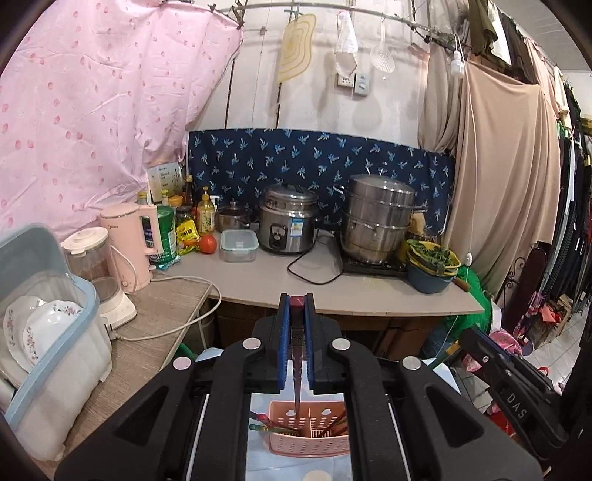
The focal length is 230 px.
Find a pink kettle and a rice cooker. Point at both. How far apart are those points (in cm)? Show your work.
Pink kettle: pixel (129, 241), depth ≈ 51.2 cm
Rice cooker: pixel (288, 222), depth ≈ 88.5 cm
Offset in the image plane ≈ 44.2 cm
Depth offset = 88.5 - 51.2 = 37.3 cm
Total distance = sqrt(offset in the image plane^2 + depth offset^2) = sqrt(44.2^2 + 37.3^2) = 57.8 cm
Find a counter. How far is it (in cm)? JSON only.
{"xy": [333, 292], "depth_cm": 75.1}
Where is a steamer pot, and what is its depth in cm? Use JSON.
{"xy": [380, 218], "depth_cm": 78.5}
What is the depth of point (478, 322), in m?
0.790
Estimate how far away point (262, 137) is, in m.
1.029
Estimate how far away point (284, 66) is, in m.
0.817
